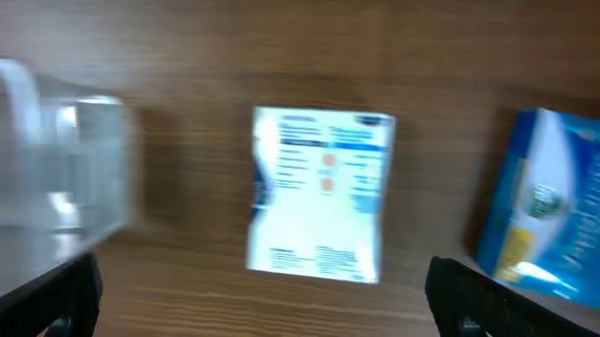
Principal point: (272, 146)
Suppose the fingertips of the gripper sit at the origin. Along the camera axes, x right, y down, z forward, where is the blue pack, in cm?
[16.4, 0.4, 11.0]
